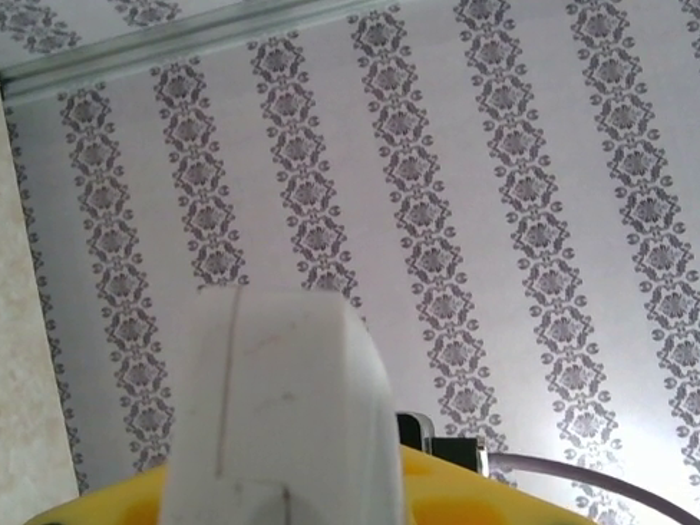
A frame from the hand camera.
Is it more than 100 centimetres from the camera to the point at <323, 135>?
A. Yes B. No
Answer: B.
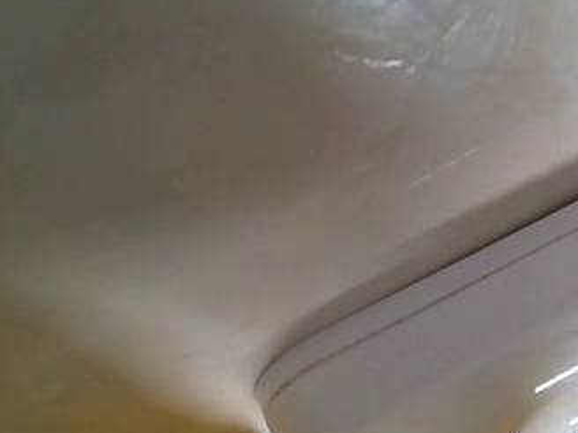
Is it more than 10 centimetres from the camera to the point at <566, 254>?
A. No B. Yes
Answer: A.
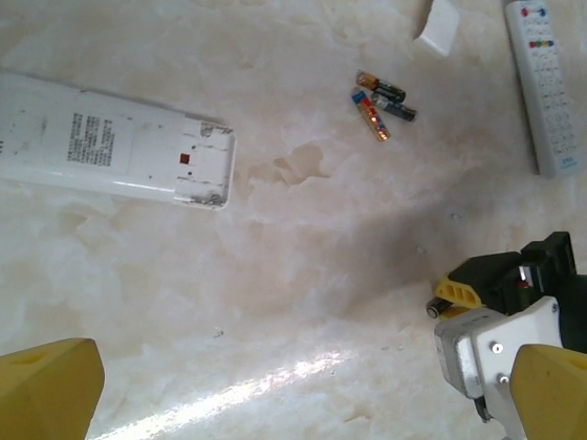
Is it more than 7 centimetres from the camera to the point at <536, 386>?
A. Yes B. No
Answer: A.
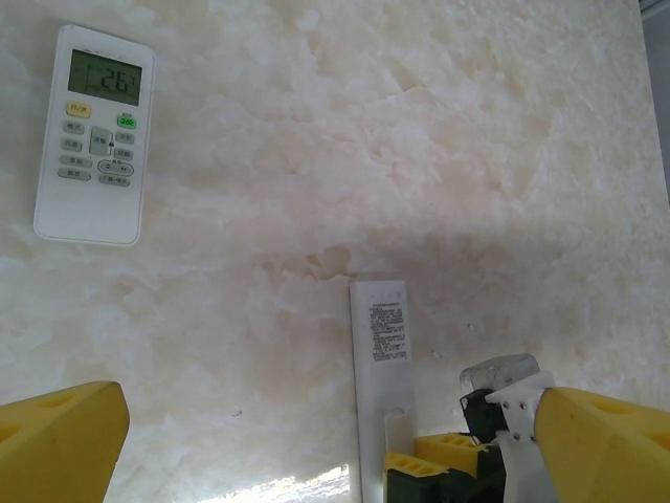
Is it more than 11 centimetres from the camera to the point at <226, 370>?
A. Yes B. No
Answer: A.
